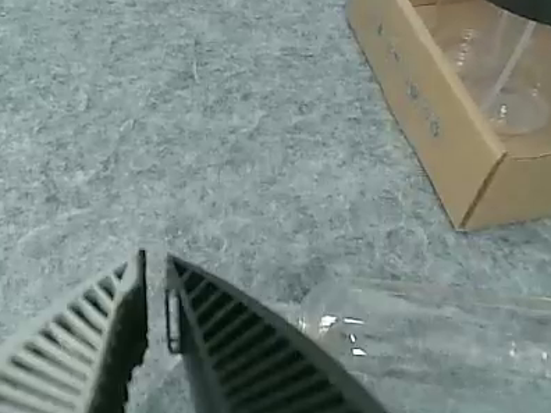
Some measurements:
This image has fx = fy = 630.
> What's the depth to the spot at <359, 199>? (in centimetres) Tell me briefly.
The camera is separated from the spot at <359, 199> by 30.5cm.
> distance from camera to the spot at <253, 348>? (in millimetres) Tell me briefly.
Along the camera's viewing axis, the spot at <253, 348> is 106mm out.
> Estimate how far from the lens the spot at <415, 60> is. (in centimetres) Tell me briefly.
From where the picture was taken, the spot at <415, 60> is about 30.9cm away.
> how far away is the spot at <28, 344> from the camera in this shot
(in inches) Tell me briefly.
The distance between the lens and the spot at <28, 344> is 3.8in.
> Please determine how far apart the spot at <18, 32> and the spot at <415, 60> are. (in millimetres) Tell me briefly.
Measured point to point, the spot at <18, 32> and the spot at <415, 60> are 236mm apart.
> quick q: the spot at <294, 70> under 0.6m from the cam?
yep
